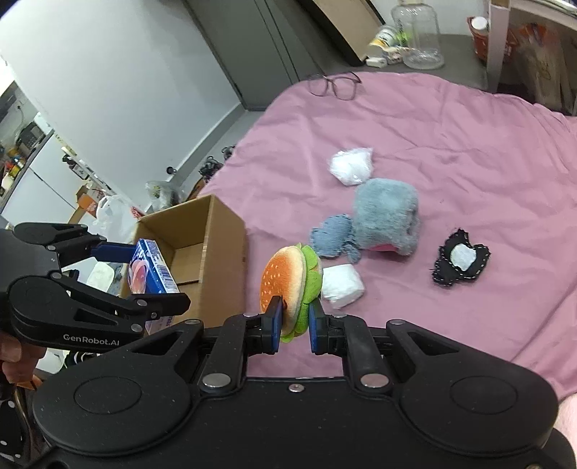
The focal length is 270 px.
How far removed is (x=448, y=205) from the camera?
31.0 cm

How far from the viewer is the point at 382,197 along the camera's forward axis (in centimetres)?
26.0

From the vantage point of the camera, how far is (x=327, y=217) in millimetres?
363

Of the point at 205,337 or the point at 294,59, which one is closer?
the point at 205,337

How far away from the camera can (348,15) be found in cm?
62.4

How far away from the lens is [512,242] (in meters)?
0.246

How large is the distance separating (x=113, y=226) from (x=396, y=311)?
1446mm

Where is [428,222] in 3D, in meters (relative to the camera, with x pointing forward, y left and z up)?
(0.310, -0.166, 0.020)

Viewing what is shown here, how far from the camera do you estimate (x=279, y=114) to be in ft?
1.816

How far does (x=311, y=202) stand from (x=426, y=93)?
328mm

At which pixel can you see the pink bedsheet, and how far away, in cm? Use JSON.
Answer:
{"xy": [451, 144], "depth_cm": 35.8}

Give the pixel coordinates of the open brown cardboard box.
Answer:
(202, 235)

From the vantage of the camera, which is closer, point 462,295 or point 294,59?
point 462,295

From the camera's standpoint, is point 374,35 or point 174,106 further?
point 174,106

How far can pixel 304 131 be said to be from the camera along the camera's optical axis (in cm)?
48.7

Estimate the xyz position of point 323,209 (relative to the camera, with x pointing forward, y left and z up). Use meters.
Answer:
(0.386, -0.039, 0.042)

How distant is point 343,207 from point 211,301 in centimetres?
21.6

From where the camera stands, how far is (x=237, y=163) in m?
0.516

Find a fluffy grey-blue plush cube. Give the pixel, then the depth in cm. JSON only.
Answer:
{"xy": [388, 220], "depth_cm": 25.2}

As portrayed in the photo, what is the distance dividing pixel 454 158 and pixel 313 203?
228 millimetres
